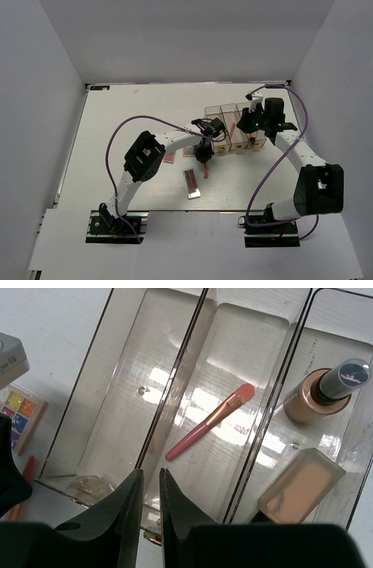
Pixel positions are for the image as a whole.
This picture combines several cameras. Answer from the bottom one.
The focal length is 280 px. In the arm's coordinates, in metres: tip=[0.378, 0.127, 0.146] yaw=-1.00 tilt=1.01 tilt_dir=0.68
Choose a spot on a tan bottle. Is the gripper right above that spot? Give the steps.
Tan bottle: pixel (323, 393)
Spot straight below the gripper: (180, 477)
Error right in the image ~ 0.110 m
Error up in the image ~ 0.059 m
Image right, in the arm's axes = (cos(yaw), sin(yaw)) = (cos(-1.00), sin(-1.00)) = (0.540, -0.841)
Image up, in the arm's axes = (-sin(yaw), cos(yaw)) = (0.841, 0.540)
Move = error right * image right + error up * image up = 0.110 * (0.540, -0.841) + 0.059 * (0.841, 0.540) = (0.109, -0.061) m
Target = tip + move = (0.378, 0.127) + (0.109, -0.061) = (0.487, 0.066) m
Length of the move = sqrt(0.109**2 + (-0.061)**2) = 0.125 m
Lined up (within 0.02 m)? 0.125 >= 0.02, so no
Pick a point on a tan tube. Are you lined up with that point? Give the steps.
Tan tube: pixel (300, 485)
Spot straight below the gripper: (180, 477)
Error right in the image ~ 0.103 m
Error up in the image ~ -0.007 m
Image right, in the arm's axes = (cos(yaw), sin(yaw)) = (cos(-1.00), sin(-1.00)) = (0.540, -0.841)
Image up, in the arm's axes = (-sin(yaw), cos(yaw)) = (0.841, 0.540)
Move = error right * image right + error up * image up = 0.103 * (0.540, -0.841) + (-0.007) * (0.841, 0.540) = (0.050, -0.090) m
Target = tip + move = (0.378, 0.127) + (0.050, -0.090) = (0.428, 0.037) m
Length of the move = sqrt(0.050**2 + (-0.090)**2) = 0.103 m
Lined up (within 0.02 m)? 0.103 >= 0.02, so no
